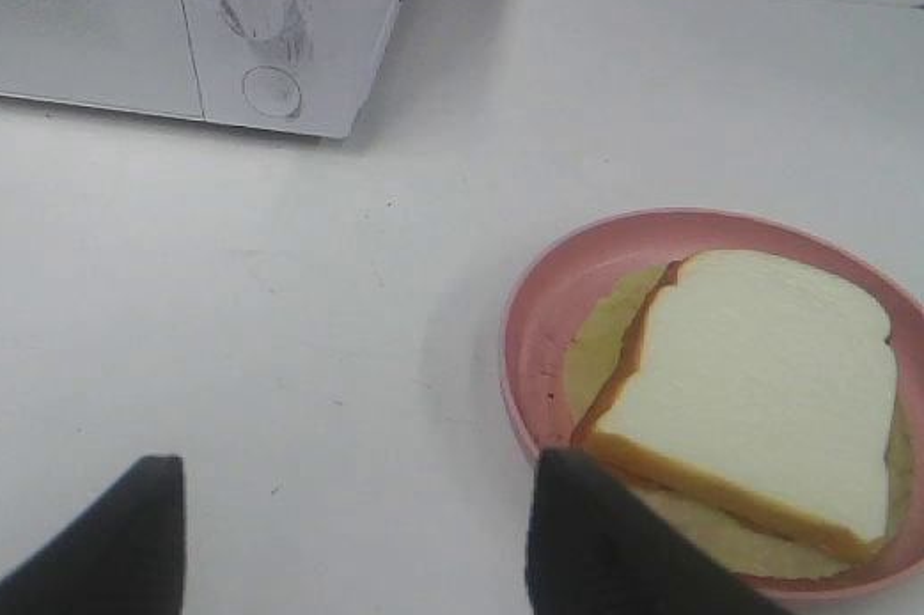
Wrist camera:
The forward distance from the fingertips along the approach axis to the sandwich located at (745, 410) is 0.22 m.
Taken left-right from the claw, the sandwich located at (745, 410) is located 0.16 m right.
